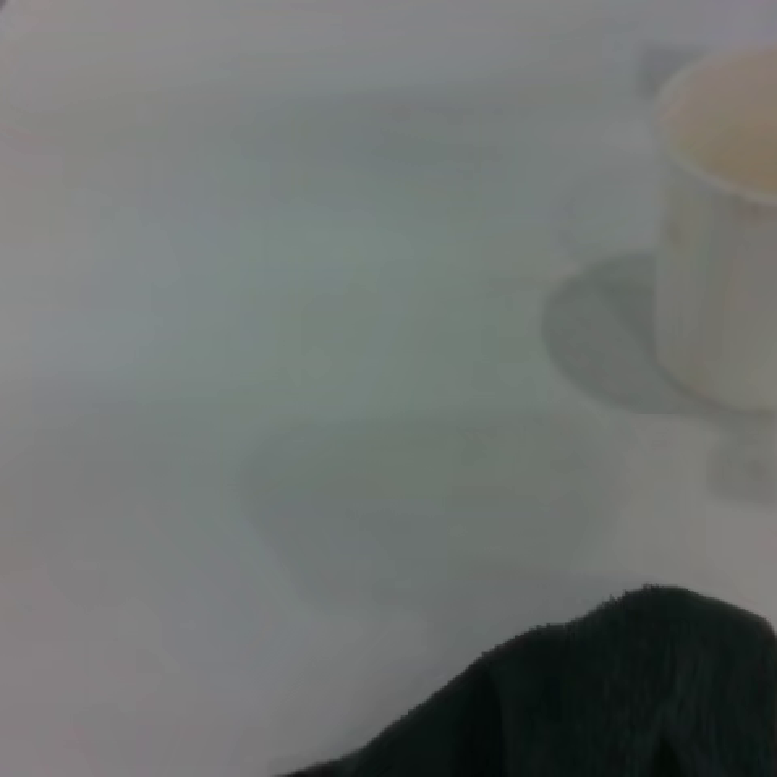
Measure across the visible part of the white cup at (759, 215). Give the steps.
Real span ≈ 9.9 cm
Edges: (759, 50), (759, 410)
Apparent span = 410 − 50 = 360 px
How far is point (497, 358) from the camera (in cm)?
31.4
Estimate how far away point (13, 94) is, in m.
0.464
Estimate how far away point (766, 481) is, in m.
0.272
